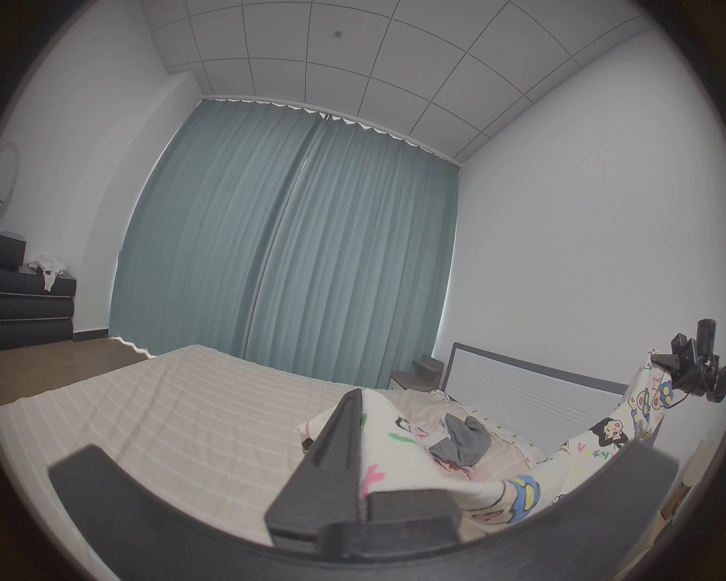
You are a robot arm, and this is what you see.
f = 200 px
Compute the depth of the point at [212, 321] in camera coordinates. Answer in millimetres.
1383 millimetres
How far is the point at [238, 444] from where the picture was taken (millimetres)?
479 millimetres
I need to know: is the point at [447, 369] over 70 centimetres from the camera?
yes
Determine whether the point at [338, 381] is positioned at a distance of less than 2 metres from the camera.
yes
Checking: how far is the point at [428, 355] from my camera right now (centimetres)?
183.8 centimetres
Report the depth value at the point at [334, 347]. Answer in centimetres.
161.0 centimetres
